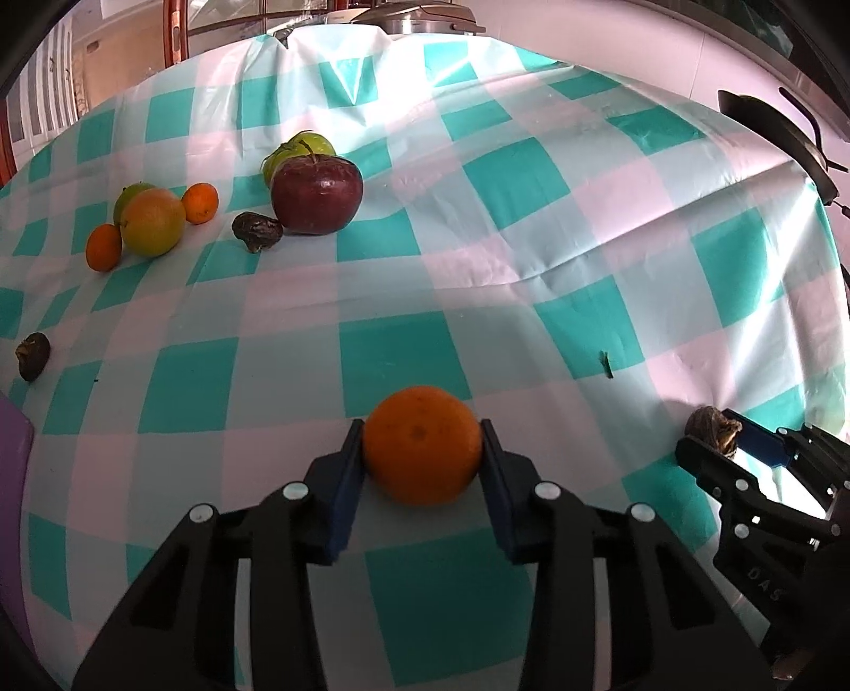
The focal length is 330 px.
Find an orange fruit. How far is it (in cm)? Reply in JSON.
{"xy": [420, 435], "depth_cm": 9.6}
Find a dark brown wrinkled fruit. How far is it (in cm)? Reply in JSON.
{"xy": [258, 231], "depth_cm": 19.2}
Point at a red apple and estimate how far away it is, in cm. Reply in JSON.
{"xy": [317, 190], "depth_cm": 19.6}
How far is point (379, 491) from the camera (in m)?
0.116
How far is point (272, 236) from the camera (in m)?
0.200
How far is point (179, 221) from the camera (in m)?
0.198
